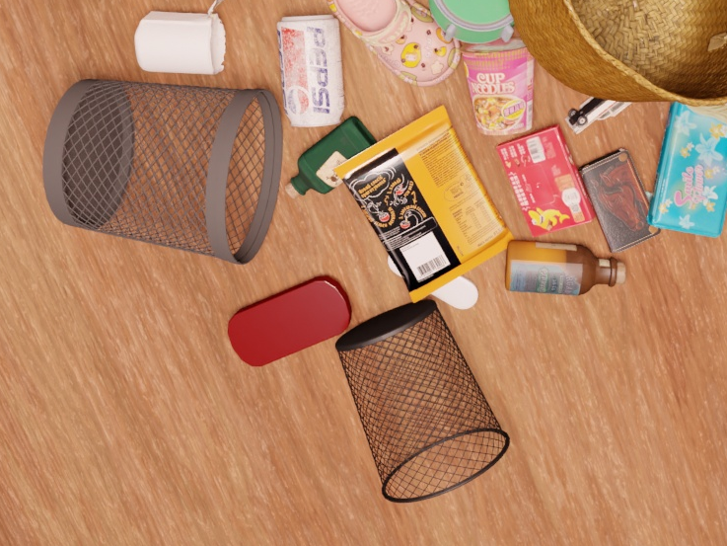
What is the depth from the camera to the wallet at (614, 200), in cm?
118.1
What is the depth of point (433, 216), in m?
1.168
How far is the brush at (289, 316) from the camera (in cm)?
125.2
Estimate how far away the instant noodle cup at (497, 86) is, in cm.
114.1
